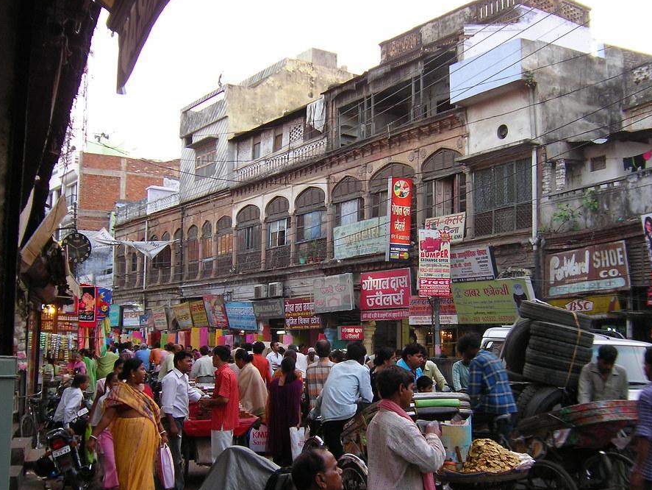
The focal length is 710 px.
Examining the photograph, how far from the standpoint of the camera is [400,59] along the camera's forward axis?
87.3 ft

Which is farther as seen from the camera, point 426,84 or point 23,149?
point 426,84

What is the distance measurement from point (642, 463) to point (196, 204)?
3608 cm

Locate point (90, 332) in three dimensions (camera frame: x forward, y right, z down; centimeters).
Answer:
(2801, -925, 345)

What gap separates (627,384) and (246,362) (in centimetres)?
506

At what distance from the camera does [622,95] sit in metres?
23.1

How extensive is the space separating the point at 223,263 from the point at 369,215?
39.3ft

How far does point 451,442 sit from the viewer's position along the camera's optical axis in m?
5.50

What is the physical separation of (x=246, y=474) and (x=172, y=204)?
3846cm

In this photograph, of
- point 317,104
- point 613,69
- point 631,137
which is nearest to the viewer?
point 631,137

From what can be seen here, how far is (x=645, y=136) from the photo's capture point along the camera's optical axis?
770 inches

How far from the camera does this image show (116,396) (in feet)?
19.5

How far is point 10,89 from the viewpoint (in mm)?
3868

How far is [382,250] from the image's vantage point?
26117mm

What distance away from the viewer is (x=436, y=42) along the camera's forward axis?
25.2m

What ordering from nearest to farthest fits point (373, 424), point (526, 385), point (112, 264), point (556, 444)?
1. point (373, 424)
2. point (556, 444)
3. point (526, 385)
4. point (112, 264)

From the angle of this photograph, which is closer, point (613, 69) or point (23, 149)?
point (23, 149)

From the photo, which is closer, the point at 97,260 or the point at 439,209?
the point at 439,209

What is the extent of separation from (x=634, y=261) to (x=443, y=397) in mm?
13043

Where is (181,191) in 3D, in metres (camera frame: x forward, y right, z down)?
(41.49, -8.40, -3.11)

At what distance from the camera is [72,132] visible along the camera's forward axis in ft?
33.9

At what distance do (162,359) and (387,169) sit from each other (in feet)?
48.1

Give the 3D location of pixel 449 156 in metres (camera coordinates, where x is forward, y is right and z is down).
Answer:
(24.46, 4.24, -3.04)
